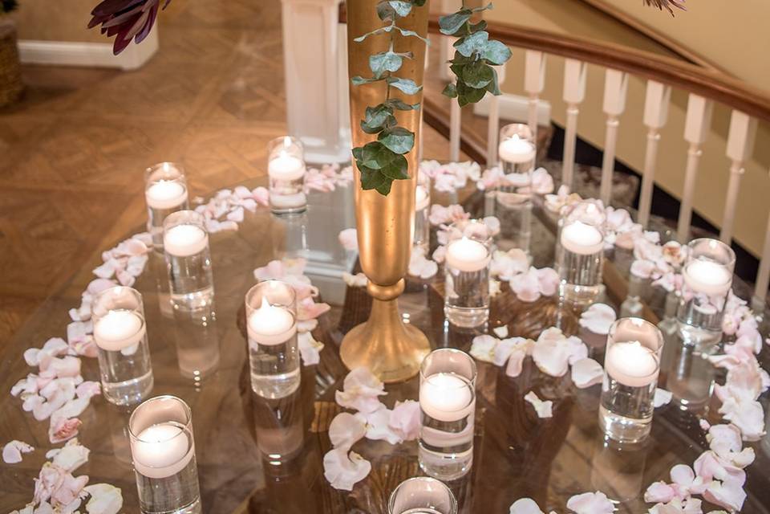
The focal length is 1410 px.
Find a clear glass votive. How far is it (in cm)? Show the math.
Position in the image: (446, 414)
Endpoints: (444, 479), (449, 348)
Size in the image = √((449 - 444)² + (479 - 348)²) = 131 px
Real size ≈ 18.3 cm
Depth = focal length · real size / size in the image = 1410 · 18.3 / 131 = 197.0 cm
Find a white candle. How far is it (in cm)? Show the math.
Position in the image: (161, 450)
Endpoints: (133, 460), (192, 441)
Size in the image = √((192 - 133)² + (460 - 441)²) = 62 px
Real size ≈ 8.2 cm
Depth = focal length · real size / size in the image = 1410 · 8.2 / 62 = 186.5 cm
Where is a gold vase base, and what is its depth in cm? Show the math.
Position in the image: (385, 344)
Endpoints: (346, 334), (426, 355)
Size in the image = √((426 - 346)² + (355 - 334)²) = 83 px
Real size ≈ 12.8 cm
Depth = focal length · real size / size in the image = 1410 · 12.8 / 83 = 217.4 cm
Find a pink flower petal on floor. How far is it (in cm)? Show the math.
Position in the image: (345, 468)
Endpoints: (323, 466), (369, 471)
Size in the image = √((369 - 323)² + (471 - 466)²) = 46 px
Real size ≈ 6.4 cm
Depth = focal length · real size / size in the image = 1410 · 6.4 / 46 = 196.2 cm
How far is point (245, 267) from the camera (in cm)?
244.8
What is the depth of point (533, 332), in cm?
224.2
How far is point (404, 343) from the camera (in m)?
2.177
